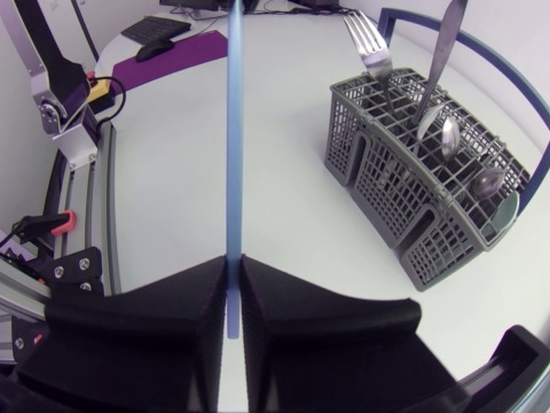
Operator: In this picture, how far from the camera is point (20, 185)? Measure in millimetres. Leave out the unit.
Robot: 1078
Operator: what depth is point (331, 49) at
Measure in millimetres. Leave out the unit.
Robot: 562
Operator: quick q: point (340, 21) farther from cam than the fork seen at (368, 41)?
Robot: Yep
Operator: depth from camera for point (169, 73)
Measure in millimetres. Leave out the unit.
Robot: 524
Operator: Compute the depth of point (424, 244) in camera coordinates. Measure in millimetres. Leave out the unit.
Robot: 218
